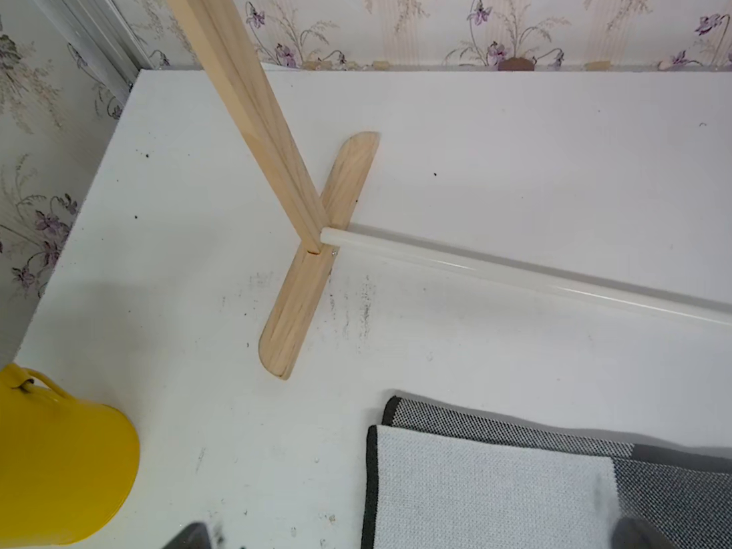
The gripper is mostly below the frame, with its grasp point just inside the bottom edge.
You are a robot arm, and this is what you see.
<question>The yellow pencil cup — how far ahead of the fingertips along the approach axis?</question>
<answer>13.1 cm</answer>
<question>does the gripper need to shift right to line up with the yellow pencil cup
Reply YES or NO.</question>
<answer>NO</answer>
